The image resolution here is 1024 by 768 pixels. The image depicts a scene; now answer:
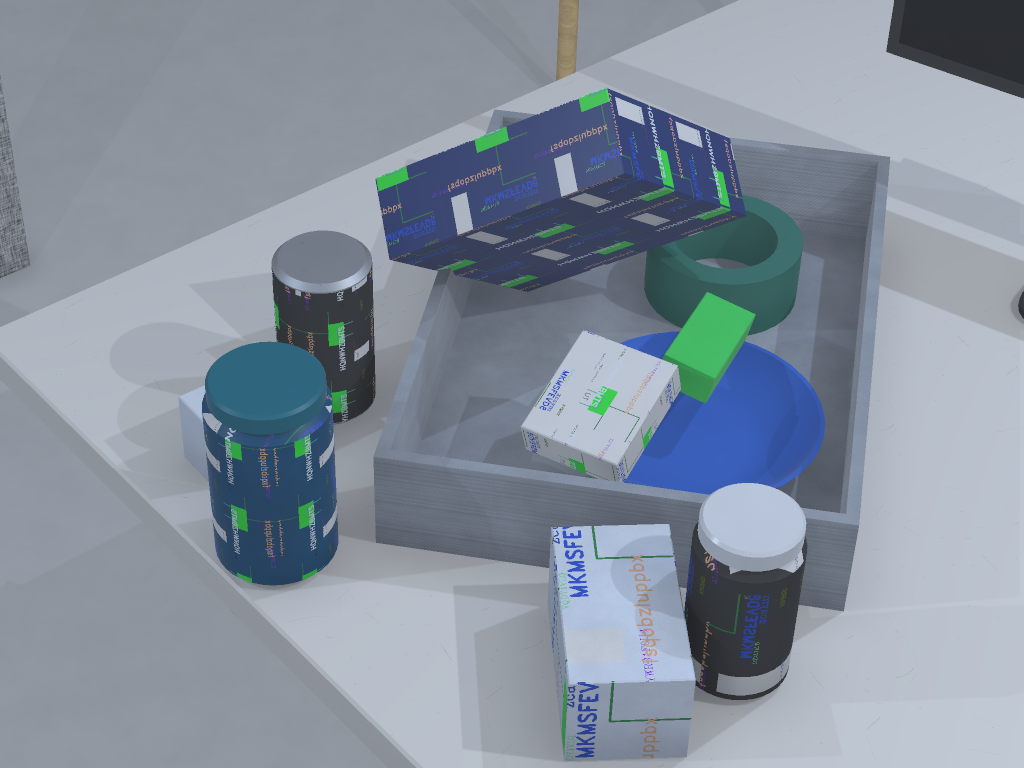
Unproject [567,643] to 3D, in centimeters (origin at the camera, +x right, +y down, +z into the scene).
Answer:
(3.2, 14.8, 120.5)

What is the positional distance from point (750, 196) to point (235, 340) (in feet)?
1.335

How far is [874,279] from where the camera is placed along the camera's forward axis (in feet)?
4.788

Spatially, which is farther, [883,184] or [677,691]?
[883,184]

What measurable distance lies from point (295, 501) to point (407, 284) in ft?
1.068

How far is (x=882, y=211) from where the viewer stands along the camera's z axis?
1521mm

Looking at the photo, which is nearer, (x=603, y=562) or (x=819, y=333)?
(x=603, y=562)

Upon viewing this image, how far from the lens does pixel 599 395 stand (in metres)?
1.358

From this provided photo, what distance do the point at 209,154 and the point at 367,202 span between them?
4.494 ft

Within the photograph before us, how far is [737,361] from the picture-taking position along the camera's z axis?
1.463 meters

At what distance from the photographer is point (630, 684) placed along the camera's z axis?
118.6 centimetres

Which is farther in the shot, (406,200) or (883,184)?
(883,184)

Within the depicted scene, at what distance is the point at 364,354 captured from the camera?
141.8 cm

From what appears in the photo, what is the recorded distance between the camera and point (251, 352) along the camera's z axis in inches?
50.37

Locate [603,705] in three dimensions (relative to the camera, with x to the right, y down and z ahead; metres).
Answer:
(0.052, 0.182, 1.196)

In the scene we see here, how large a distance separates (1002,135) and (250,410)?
776 mm

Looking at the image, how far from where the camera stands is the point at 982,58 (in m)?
1.537

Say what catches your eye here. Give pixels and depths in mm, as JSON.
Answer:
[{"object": "jar", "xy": [271, 463], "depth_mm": 1254}]
